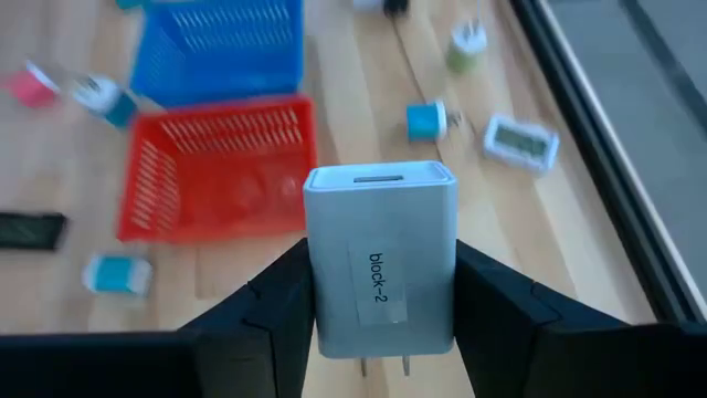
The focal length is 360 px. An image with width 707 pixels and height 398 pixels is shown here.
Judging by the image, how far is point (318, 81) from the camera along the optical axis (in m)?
0.383

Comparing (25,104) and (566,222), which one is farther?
(25,104)

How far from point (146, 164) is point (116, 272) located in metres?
0.090

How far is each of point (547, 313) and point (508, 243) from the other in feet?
0.876

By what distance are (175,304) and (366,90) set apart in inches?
10.63

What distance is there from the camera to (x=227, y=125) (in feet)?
1.041

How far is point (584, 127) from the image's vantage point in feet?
1.095

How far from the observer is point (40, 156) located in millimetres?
359

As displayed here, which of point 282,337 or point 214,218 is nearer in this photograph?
point 282,337

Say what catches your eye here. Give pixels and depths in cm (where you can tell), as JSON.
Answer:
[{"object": "prongs", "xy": [405, 365]}, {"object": "white charger block", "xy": [380, 260], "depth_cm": 8.8}]

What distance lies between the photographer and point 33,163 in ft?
1.168

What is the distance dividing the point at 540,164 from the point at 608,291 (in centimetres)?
11.8

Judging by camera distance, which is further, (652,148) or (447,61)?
(652,148)

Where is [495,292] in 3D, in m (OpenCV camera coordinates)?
(0.029, 0.020, 0.073)

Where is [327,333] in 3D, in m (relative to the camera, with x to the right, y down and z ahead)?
(-0.006, 0.037, 0.096)

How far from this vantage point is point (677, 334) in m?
0.037

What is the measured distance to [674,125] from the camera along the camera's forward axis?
1.287 metres

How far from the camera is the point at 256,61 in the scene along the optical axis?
39.7 cm
